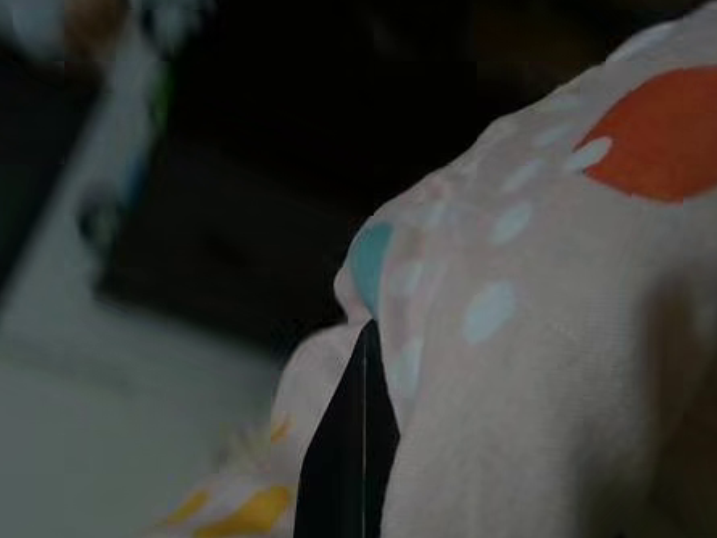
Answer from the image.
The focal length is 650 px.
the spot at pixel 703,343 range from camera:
63 millimetres
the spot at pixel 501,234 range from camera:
73 millimetres
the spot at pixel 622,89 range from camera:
83 millimetres
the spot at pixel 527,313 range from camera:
63 millimetres
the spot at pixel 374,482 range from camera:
68 millimetres
